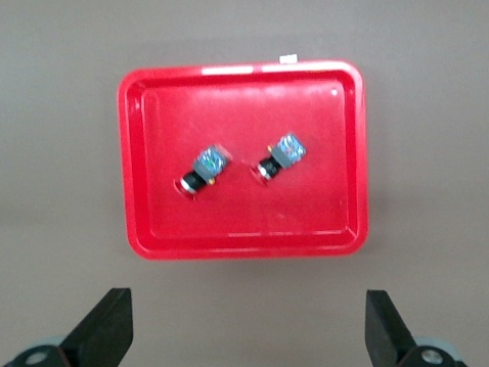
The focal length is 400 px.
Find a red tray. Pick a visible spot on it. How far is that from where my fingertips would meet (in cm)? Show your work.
Where the fingertips would meet: pixel (250, 298), depth: about 16.4 cm
Red tray: pixel (241, 232), depth: about 57.1 cm
Forward = object depth - fingertip depth = 57.1 - 16.4 = 40.7 cm
Right of the fingertips: about -3.8 cm
Down from the fingertips: about 5.9 cm
Straight-line distance = sqrt(forward^2 + right^2 + down^2) = sqrt(40.7^2 + (-3.8)^2 + 5.9^2) = 41.3 cm
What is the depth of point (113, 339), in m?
0.133
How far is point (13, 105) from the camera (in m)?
0.569
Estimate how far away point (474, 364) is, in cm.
57.5
